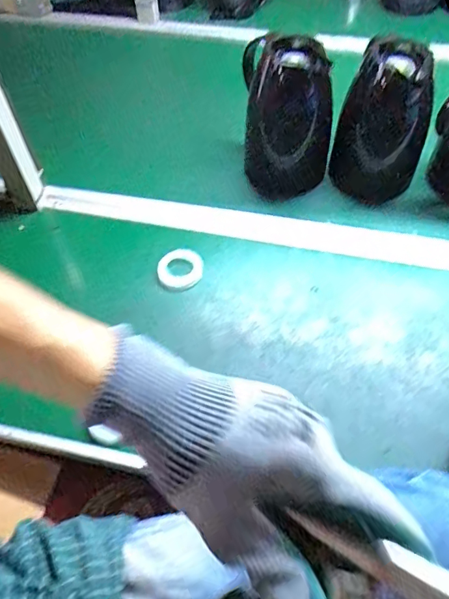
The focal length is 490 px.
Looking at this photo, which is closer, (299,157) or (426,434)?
(426,434)

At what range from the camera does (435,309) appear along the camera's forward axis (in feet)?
2.027

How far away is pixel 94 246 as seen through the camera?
68.6cm

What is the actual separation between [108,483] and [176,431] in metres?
0.395

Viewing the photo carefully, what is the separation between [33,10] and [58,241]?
788mm

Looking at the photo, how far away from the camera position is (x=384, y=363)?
57.7cm

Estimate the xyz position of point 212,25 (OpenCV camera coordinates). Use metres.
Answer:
(-0.027, -0.624, 1.076)

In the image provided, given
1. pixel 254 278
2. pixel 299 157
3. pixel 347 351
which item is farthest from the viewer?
pixel 299 157

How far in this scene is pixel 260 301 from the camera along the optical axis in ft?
2.057

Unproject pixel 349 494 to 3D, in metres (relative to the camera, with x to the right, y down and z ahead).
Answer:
(0.059, 0.091, 0.233)

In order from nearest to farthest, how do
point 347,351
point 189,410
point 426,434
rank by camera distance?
point 189,410, point 426,434, point 347,351

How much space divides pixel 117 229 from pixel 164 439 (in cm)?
50.8

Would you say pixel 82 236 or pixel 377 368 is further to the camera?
pixel 82 236

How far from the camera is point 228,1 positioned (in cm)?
104.5

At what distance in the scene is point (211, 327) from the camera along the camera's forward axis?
614 millimetres

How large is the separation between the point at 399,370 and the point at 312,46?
421 mm

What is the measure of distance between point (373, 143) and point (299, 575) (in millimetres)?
625

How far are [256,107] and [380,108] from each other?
173 mm

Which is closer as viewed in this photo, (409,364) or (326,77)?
(409,364)

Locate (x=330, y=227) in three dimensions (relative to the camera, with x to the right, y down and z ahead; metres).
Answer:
(0.155, -0.106, 0.707)

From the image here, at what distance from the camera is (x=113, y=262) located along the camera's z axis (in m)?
0.676

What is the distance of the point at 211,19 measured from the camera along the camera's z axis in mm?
1092

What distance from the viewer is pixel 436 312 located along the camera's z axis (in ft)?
2.018
